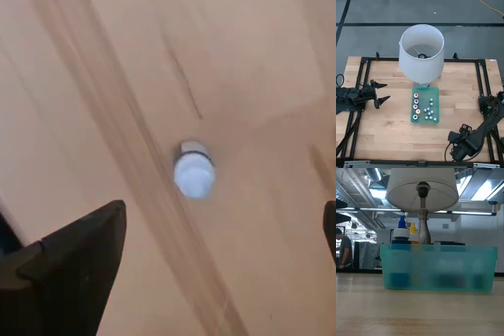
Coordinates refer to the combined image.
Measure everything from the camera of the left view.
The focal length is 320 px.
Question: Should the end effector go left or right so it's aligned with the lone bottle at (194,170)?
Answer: Left.

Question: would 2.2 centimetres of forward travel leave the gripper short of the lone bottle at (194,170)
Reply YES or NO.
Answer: YES.

